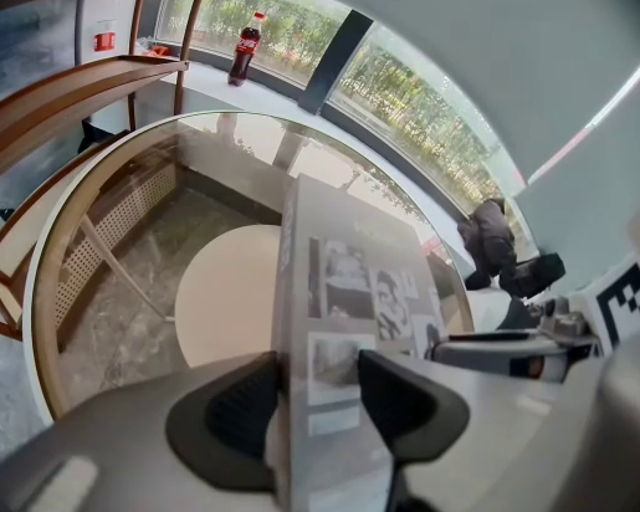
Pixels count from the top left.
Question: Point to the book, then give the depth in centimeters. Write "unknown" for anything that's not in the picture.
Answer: (x=348, y=302), 11 cm

